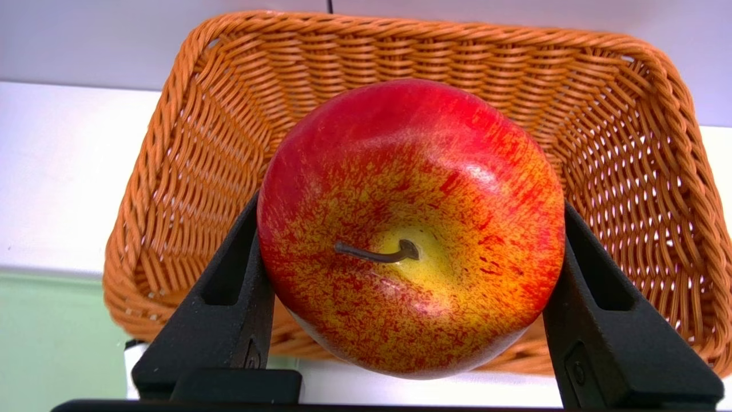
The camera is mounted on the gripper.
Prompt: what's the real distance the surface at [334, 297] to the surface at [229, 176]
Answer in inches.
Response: approx. 7.6 inches

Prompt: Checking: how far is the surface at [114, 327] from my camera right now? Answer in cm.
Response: approx. 24.5 centimetres

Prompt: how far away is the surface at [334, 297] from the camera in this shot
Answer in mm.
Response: approx. 80 millimetres

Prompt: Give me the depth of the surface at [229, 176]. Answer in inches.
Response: approx. 9.8 inches

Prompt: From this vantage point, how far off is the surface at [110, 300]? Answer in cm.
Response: approx. 17.3 centimetres

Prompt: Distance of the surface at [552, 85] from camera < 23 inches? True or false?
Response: true

